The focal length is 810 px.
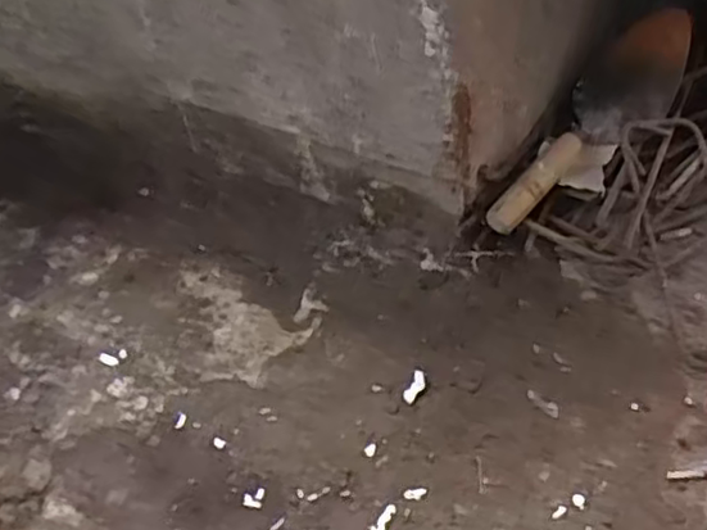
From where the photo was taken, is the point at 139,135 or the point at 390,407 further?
the point at 139,135

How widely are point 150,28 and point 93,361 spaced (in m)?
0.29

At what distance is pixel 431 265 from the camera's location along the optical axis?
2.500 ft

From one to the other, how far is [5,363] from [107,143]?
0.28 m

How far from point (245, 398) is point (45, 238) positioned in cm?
29.4

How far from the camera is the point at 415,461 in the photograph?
25.58 inches

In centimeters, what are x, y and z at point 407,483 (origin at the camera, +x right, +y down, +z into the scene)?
(4.6, 17.1, 64.1)

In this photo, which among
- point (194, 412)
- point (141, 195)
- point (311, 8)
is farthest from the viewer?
point (141, 195)

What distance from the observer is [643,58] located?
2.515 ft

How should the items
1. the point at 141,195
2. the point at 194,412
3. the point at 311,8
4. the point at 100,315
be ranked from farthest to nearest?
the point at 141,195, the point at 100,315, the point at 194,412, the point at 311,8

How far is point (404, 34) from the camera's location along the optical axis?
23.46 inches

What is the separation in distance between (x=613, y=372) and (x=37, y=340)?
50.7 centimetres

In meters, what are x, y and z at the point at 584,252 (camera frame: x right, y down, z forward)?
(0.207, -0.012, 0.695)

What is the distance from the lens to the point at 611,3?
840 mm

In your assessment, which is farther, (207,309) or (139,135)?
(139,135)

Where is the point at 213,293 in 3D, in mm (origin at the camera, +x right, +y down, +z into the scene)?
(-121, 26, 794)

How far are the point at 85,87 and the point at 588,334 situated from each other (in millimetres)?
573

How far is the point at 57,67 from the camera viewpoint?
0.90 metres

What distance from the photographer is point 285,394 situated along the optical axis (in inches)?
28.02

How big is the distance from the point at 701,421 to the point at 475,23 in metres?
0.36

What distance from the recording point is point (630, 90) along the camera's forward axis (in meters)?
0.77

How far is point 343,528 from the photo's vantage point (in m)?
0.62

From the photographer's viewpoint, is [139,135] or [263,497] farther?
[139,135]
